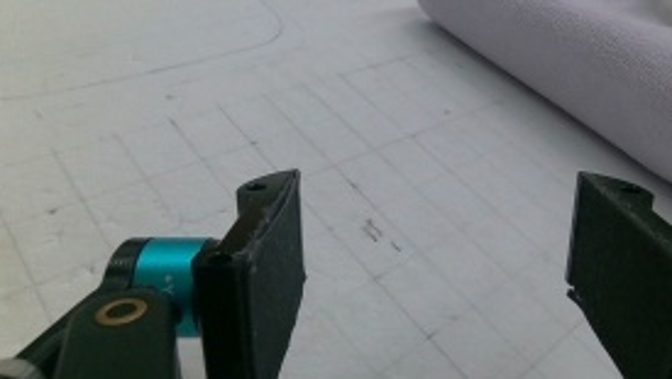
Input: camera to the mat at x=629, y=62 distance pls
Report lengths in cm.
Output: ~21.0cm
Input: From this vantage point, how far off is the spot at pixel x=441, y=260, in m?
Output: ~0.172m
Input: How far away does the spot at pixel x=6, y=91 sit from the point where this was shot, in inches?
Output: ~7.8in
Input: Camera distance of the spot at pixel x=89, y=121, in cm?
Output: ~19.4cm
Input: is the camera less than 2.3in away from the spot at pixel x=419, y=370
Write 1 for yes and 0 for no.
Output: 0
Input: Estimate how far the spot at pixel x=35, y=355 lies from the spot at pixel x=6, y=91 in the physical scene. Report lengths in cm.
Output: ~15.8cm
